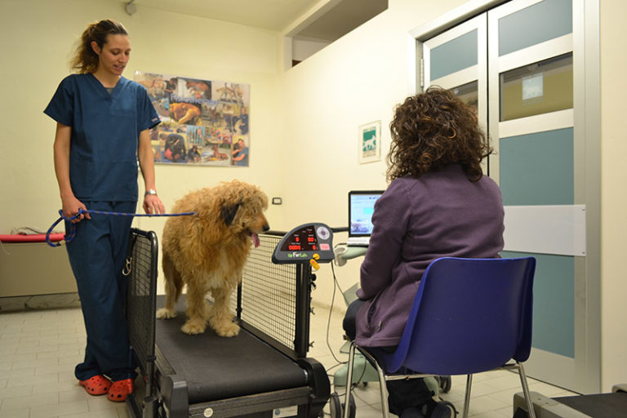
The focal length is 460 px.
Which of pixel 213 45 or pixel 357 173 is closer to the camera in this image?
pixel 357 173

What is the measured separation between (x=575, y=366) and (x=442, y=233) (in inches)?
67.0

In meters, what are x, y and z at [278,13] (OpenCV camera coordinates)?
(-0.41, -2.31, 5.45)

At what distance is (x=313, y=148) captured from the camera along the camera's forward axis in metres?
5.22

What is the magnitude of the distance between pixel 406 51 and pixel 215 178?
2819 mm

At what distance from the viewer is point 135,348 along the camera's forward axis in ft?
7.20

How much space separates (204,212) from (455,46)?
2269 millimetres

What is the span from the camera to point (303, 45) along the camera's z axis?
609 cm

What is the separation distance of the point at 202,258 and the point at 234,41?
4264mm

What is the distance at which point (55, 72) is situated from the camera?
16.0 feet

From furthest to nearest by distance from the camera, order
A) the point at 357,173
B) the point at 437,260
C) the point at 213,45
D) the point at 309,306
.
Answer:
the point at 213,45 → the point at 357,173 → the point at 309,306 → the point at 437,260

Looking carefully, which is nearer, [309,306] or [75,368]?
[309,306]

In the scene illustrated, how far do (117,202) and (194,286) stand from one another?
560 mm

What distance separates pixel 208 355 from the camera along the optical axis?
1.98 meters

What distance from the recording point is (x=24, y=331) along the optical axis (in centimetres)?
368

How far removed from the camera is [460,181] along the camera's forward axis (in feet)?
4.86

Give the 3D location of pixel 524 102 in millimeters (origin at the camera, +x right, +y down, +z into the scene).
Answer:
(1311, -662, 2865)

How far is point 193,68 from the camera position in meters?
5.47

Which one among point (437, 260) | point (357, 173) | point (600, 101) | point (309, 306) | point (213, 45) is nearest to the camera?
point (437, 260)

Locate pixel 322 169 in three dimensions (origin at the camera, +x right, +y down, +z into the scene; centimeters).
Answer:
(10, -43, 499)

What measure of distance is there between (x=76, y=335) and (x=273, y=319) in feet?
6.89

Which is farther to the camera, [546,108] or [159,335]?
[546,108]

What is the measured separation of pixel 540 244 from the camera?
2.74m
